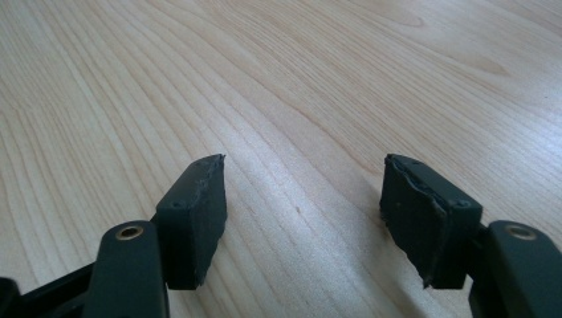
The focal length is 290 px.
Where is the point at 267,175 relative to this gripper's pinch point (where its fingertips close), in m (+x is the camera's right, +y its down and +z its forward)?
(-0.014, 0.000, 0.003)

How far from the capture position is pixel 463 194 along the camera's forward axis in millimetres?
67

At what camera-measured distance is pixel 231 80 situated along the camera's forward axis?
0.142 meters

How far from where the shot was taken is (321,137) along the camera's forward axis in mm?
125

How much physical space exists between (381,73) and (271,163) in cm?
7.5

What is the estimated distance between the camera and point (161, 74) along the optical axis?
0.144m

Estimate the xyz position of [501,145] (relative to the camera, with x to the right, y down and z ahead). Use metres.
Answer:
(0.095, -0.006, 0.122)

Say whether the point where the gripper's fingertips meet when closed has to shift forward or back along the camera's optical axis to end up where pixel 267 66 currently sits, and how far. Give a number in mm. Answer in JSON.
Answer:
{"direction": "forward", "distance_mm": 35}

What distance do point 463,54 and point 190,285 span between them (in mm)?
168

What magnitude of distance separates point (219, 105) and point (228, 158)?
2.9 centimetres

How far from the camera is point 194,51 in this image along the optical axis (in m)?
0.153

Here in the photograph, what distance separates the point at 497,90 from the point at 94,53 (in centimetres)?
20.6

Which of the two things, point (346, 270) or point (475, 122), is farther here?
point (475, 122)

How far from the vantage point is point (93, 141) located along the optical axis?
0.407 feet

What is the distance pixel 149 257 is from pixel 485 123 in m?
0.142

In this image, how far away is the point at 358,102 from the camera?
13.5cm

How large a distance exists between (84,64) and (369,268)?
166 millimetres

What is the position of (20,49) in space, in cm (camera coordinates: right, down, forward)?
(-14.0, -5.9, 15.4)

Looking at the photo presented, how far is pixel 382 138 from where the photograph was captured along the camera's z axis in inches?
4.90

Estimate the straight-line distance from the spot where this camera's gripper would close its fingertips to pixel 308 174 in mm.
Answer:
4

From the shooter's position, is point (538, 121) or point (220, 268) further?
point (538, 121)

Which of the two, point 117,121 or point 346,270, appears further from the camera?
point 117,121

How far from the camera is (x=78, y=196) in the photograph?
11.1 cm

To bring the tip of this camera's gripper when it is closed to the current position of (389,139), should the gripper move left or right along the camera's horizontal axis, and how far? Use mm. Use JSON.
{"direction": "right", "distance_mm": 38}

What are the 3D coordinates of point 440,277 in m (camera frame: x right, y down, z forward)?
(0.038, 0.028, 0.068)

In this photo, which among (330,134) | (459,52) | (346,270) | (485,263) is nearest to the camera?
(485,263)

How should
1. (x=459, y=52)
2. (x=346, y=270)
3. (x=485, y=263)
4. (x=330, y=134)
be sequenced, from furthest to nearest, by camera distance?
(x=459, y=52)
(x=330, y=134)
(x=346, y=270)
(x=485, y=263)
